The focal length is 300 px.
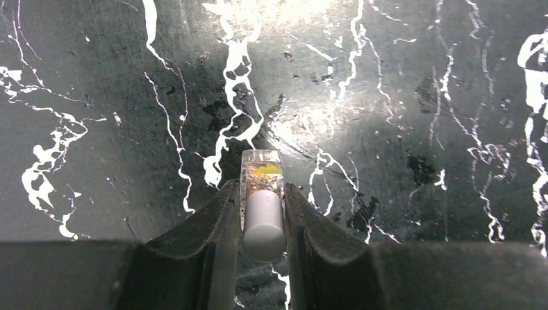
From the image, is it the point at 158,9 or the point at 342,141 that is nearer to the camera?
the point at 158,9

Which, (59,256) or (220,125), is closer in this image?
(59,256)

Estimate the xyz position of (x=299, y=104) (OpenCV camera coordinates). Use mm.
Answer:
(15, -31, 183)

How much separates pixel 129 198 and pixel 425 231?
0.211 metres

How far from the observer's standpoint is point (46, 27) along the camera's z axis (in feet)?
0.500

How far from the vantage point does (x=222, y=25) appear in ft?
0.537

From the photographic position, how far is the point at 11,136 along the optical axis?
16.7cm

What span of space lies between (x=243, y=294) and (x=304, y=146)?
0.121 meters

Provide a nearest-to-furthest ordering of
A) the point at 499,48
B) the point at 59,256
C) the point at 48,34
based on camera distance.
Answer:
the point at 59,256
the point at 48,34
the point at 499,48

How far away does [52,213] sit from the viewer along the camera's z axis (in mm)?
184

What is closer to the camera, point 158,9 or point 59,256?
point 59,256

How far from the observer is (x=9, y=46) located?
6.02 inches

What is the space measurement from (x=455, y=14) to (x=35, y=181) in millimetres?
271

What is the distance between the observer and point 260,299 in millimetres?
227

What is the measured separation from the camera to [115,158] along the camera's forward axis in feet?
0.587

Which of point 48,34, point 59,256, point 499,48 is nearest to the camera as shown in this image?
point 59,256

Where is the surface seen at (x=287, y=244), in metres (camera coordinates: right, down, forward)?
(0.005, 0.036, 0.122)

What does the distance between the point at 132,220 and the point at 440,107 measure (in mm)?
214

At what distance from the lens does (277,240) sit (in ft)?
0.367

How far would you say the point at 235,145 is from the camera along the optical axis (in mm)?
186

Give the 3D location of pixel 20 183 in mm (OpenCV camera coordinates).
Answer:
(-153, 17, 176)

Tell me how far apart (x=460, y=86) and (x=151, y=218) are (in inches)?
8.57

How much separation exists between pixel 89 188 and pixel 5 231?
6.2 cm
